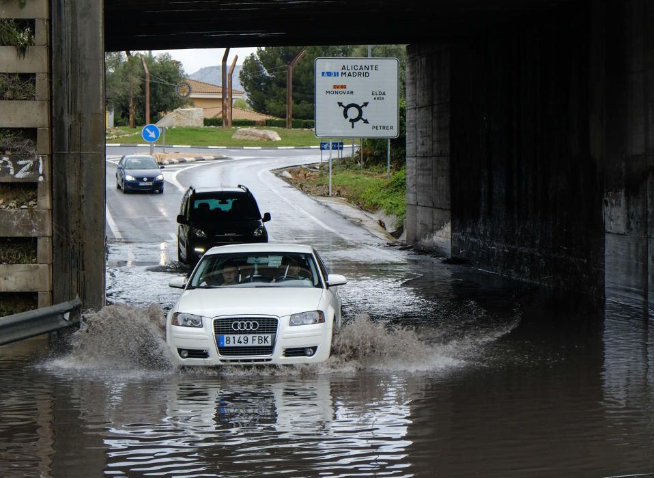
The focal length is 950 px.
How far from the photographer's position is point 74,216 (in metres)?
12.7

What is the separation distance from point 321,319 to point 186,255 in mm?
11319

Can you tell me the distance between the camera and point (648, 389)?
8984 millimetres

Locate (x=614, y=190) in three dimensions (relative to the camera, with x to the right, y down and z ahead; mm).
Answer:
(4608, -773, 15328)

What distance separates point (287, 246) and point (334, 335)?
1670 mm

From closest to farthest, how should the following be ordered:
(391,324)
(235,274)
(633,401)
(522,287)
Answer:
1. (633,401)
2. (235,274)
3. (391,324)
4. (522,287)

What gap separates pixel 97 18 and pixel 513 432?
26.9 feet

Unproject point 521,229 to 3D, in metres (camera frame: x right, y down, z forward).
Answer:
(3.95, -0.20, 19.38)

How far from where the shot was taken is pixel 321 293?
1023 centimetres

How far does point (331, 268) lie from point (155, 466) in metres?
14.3

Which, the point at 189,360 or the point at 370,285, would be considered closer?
the point at 189,360

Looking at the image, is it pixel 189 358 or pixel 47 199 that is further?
pixel 47 199

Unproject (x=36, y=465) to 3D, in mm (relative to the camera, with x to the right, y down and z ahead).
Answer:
(-1977, 1541, 6500)

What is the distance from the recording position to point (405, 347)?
10758mm

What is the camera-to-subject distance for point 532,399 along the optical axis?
28.0 ft

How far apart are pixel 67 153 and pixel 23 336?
285 centimetres

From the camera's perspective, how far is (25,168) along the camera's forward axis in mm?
12648

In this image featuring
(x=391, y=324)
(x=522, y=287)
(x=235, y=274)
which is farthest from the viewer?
(x=522, y=287)

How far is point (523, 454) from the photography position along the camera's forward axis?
22.1 feet

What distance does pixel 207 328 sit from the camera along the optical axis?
31.1ft

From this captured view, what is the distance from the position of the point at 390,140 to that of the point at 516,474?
39.1 m

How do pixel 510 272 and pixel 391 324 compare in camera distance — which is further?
pixel 510 272

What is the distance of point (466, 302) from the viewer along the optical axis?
15.9 metres
